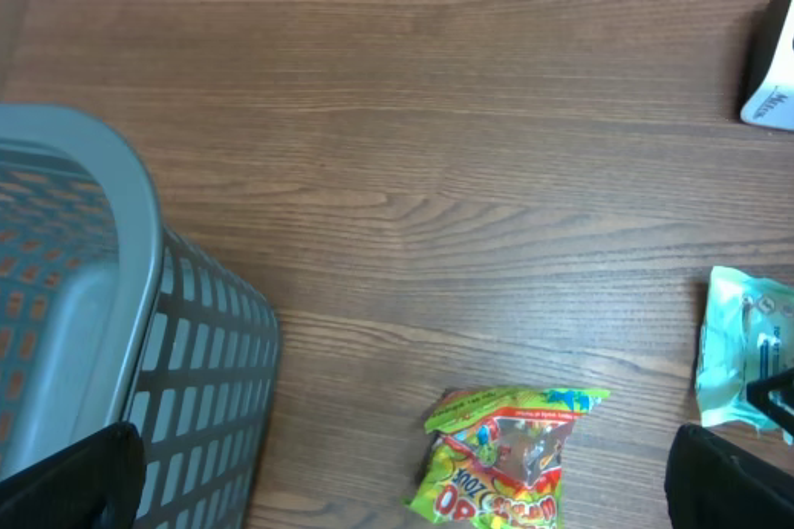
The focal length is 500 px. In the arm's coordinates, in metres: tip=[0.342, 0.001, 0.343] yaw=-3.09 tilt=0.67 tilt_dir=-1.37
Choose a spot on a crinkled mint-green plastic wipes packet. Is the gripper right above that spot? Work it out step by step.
Crinkled mint-green plastic wipes packet: at (754, 327)
Where the gripper would land: (446, 397)
Gap right in the picture ≈ 0.248 m
Gap up in the picture ≈ 0.057 m
Picture right, in the arm's axes = (cos(yaw), sin(yaw)) = (cos(-3.09), sin(-3.09)) = (-0.999, -0.052)
Picture up, in the arm's axes = (-sin(yaw), cos(yaw)) = (0.052, -0.999)
Move = gap right × picture right + gap up × picture up = 0.248 × (-0.999, -0.052) + 0.057 × (0.052, -0.999) = (-0.245, -0.070) m
Target = tip + move = (0.342, 0.001) + (-0.245, -0.070) = (0.097, -0.069) m
Distance to move = √((-0.245)² + (-0.070)²) = 0.255 m
Lined up (within 0.02 m)? 0.255 ≥ 0.02, so no
